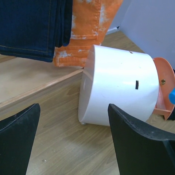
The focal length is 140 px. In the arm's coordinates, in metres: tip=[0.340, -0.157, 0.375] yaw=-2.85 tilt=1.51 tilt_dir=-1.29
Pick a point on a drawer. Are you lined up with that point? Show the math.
Drawer: pixel (166, 87)
Where the gripper would land if lowered vertically: (54, 163)
Gap right in the image ~ 0.281 m
Gap up in the image ~ 0.165 m
Image right, in the arm's axes = (cos(yaw), sin(yaw)) = (cos(-2.85), sin(-2.85)) = (-0.958, -0.287)
Image up, in the arm's axes = (-sin(yaw), cos(yaw)) = (0.287, -0.958)
Move = gap right * image right + gap up * image up = 0.281 * (-0.958, -0.287) + 0.165 * (0.287, -0.958) = (-0.222, -0.239) m
New position = tip + move = (0.340, -0.157) + (-0.222, -0.239) = (0.118, -0.396) m
Length of the move = sqrt((-0.222)**2 + (-0.239)**2) = 0.326 m
Lined up (within 0.02 m)? 0.326 >= 0.02, so no
